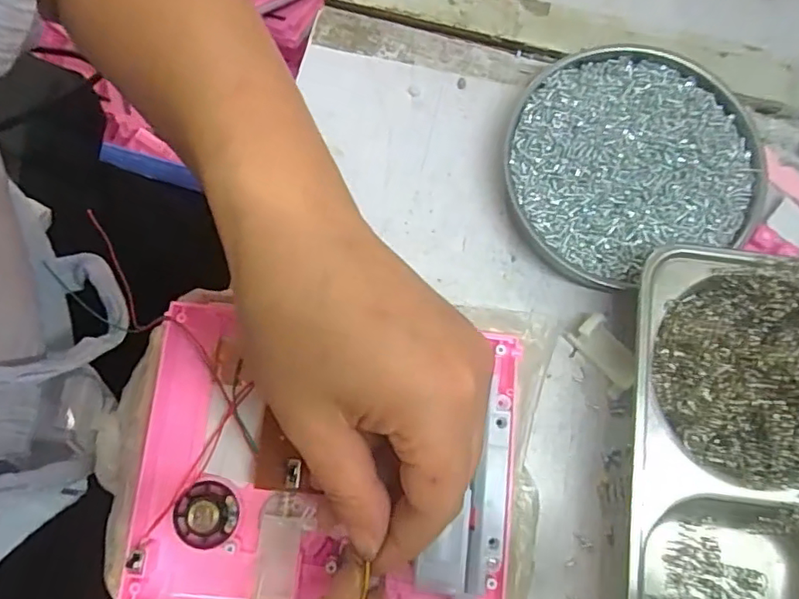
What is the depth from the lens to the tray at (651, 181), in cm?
31.8
